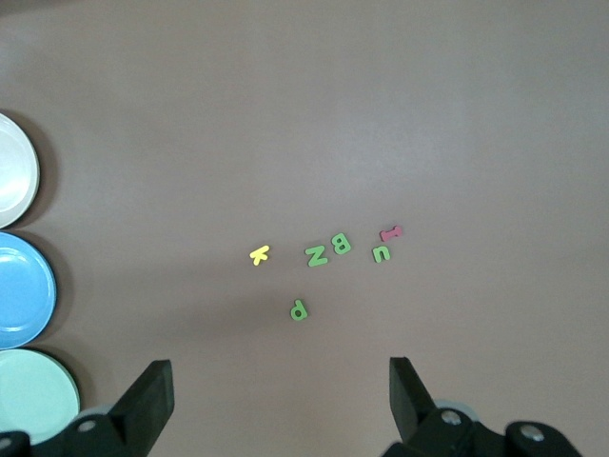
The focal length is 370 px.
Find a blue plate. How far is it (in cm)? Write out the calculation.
Pixel: (29, 290)
Endpoints: (28, 243), (28, 342)
Span in the image = 342 - 243 = 99 px
Physical span ≈ 16.5 cm
Depth = focal length × physical span / span in the image = 370 × 16.5 / 99 = 61.7 cm
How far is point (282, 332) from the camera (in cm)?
61.0
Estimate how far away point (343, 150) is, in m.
0.579
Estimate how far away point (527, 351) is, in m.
0.595
